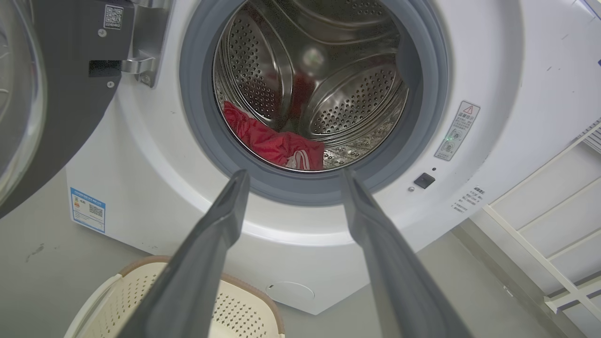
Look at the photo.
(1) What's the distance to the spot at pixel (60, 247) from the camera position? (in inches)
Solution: 17.5
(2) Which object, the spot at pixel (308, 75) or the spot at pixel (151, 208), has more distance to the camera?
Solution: spot at pixel (308, 75)
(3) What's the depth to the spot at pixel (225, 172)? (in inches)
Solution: 14.5
